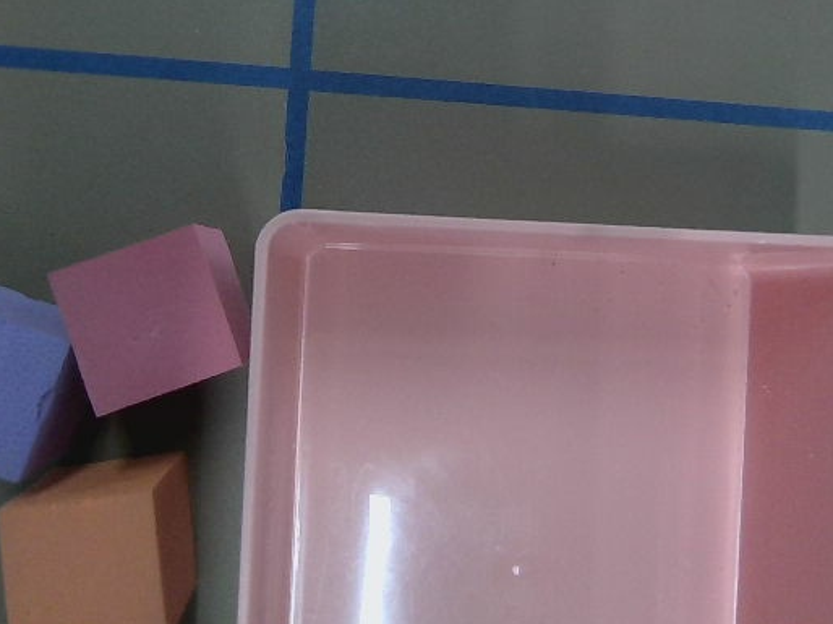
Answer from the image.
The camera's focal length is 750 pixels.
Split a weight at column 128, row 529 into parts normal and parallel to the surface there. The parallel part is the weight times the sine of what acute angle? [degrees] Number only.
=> 2
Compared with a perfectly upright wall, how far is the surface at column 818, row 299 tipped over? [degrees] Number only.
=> 5
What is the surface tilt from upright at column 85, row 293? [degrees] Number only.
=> 90
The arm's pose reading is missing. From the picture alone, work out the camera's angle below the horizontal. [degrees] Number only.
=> 83
